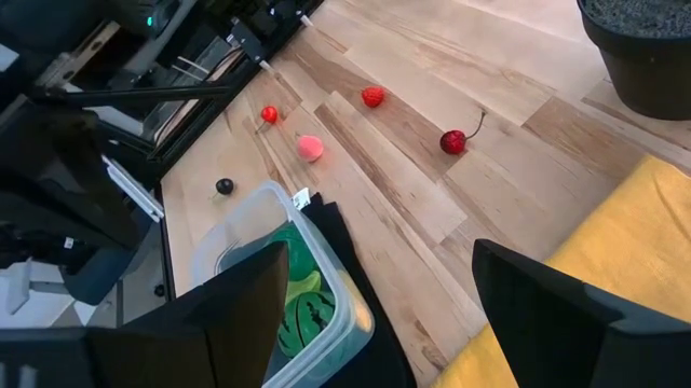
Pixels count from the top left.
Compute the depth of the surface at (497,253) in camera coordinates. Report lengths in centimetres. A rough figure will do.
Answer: 9 centimetres.
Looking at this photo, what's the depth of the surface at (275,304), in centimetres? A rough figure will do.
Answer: About 9 centimetres.
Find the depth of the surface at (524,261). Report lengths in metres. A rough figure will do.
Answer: Roughly 0.09 metres.
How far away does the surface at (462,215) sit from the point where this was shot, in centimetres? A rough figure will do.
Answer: The surface at (462,215) sits about 30 centimetres away.
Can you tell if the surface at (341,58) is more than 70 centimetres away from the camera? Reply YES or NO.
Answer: NO
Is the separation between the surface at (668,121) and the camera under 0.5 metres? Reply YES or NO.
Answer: YES
